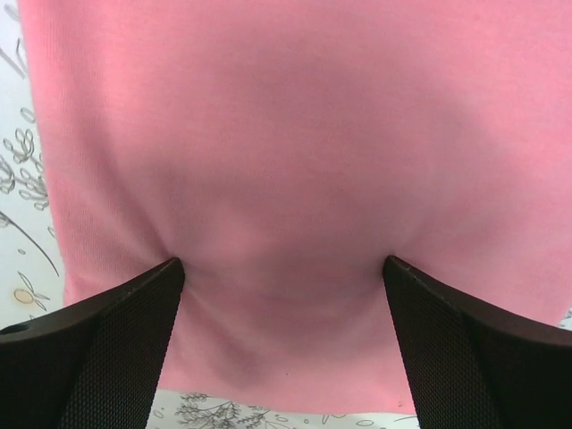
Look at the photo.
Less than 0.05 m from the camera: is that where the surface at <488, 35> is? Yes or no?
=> no
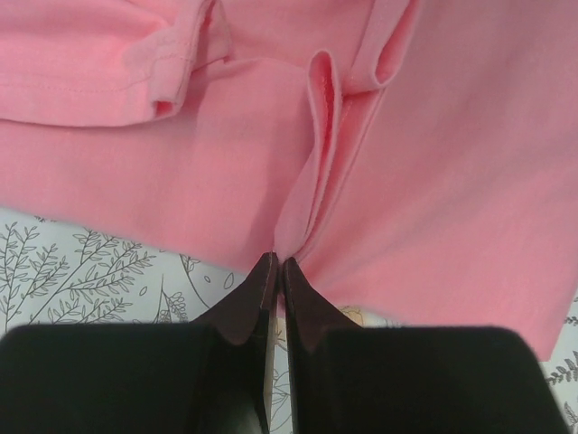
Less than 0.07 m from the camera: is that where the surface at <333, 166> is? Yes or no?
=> no
